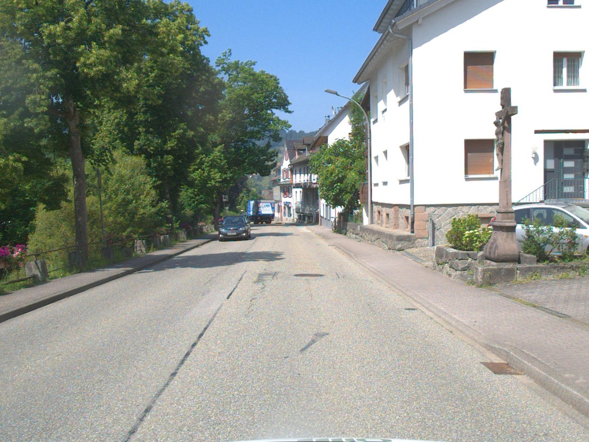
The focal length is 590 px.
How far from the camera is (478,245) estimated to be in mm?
13481

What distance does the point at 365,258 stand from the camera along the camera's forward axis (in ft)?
67.1

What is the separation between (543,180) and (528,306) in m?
13.0

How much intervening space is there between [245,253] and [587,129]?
13.7 meters

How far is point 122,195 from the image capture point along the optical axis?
25.5 metres

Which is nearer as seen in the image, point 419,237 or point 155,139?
point 419,237

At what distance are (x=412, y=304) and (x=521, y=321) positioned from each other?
2.48 m

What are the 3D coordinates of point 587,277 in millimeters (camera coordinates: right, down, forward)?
(5777, 1067, 11545)

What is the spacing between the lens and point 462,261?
13406 millimetres

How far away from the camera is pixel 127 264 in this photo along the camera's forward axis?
1939cm

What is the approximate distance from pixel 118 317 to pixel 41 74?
8107 millimetres

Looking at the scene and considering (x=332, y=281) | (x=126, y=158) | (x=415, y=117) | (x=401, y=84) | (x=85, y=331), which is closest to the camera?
(x=85, y=331)

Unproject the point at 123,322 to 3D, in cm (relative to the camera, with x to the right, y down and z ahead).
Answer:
(-259, 146, 912)

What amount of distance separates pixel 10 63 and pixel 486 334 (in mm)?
13887

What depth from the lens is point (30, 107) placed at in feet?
48.6

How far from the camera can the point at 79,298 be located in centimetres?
1230

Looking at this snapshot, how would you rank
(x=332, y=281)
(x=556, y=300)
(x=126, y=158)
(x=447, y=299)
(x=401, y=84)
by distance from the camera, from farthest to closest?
(x=126, y=158), (x=401, y=84), (x=332, y=281), (x=447, y=299), (x=556, y=300)

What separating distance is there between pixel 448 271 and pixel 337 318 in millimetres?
6160

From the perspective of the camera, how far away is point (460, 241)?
14601mm

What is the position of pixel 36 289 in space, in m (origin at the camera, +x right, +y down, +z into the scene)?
(-5.49, 1.39, 12.88)

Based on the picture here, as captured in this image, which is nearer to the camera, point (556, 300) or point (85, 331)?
point (85, 331)

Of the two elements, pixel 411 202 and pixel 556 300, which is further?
pixel 411 202

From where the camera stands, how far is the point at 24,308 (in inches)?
418
